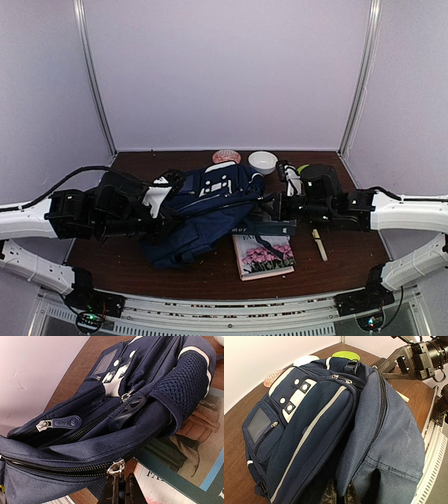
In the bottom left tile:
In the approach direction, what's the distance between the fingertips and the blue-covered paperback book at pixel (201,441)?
~6.9 centimetres

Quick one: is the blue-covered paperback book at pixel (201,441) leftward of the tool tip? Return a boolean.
false

